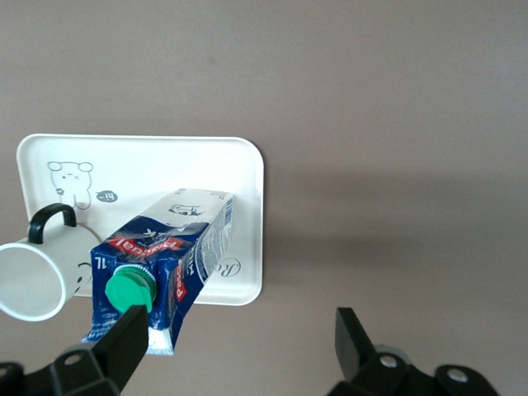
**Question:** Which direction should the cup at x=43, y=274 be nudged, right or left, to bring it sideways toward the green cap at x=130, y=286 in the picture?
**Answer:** right

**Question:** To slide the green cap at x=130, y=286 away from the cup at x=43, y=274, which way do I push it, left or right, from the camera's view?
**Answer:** right

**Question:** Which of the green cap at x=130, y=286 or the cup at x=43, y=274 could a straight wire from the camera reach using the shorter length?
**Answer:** the green cap

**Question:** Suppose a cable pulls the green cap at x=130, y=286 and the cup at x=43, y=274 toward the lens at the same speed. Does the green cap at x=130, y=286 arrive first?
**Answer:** yes

